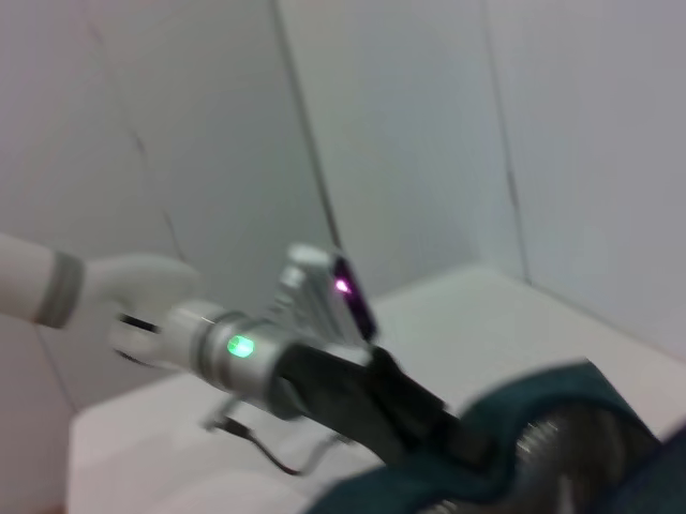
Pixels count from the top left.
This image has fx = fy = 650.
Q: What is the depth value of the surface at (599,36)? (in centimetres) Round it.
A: Looks like 55 cm.
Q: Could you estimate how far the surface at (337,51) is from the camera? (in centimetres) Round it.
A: That's 113 cm.
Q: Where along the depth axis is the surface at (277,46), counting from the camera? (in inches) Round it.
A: It's roughly 55 in from the lens.
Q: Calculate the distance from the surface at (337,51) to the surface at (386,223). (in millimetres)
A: I get 316 mm.
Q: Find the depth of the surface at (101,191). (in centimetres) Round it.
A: The surface at (101,191) sits about 142 cm away.
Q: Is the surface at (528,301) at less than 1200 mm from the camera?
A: Yes
